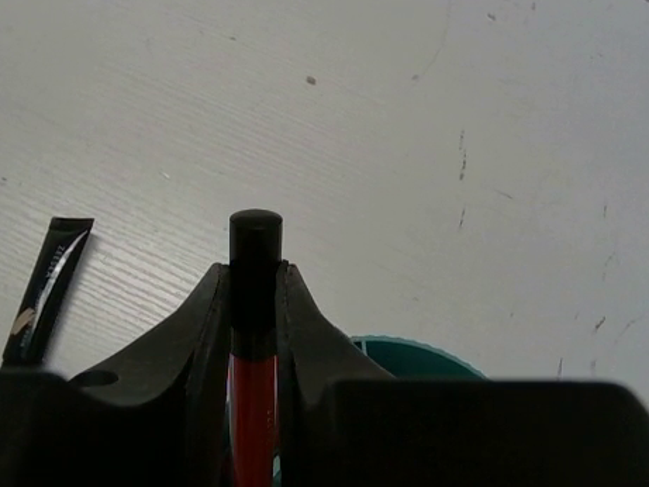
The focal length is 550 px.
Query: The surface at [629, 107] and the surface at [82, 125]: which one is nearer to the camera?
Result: The surface at [82, 125].
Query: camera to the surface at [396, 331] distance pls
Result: 31.3 cm.
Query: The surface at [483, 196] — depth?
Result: 35.7 cm.
